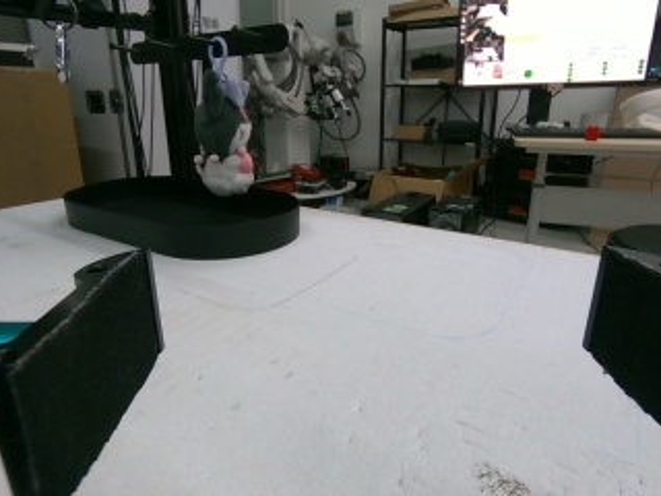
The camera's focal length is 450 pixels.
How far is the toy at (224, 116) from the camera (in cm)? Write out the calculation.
Actual size ≈ 15.5 cm
Endpoints: (224, 42), (224, 195)
Size in pixels = 195 - 42 = 153 px
Distance = focal length * actual size / size in pixels = 450 * 15.5 / 153 = 45.6 cm
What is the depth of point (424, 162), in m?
3.294
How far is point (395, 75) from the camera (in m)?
3.252
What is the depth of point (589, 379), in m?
0.221
